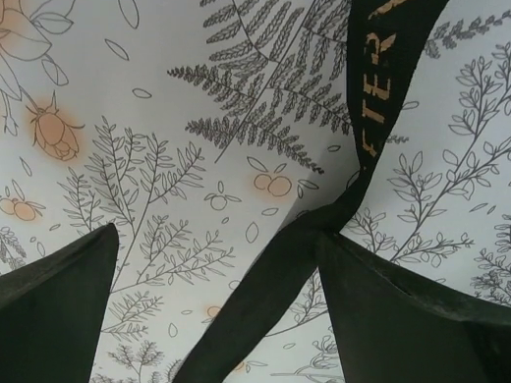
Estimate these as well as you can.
* **the ribbon @ x=297, y=247 lateral side:** Right.
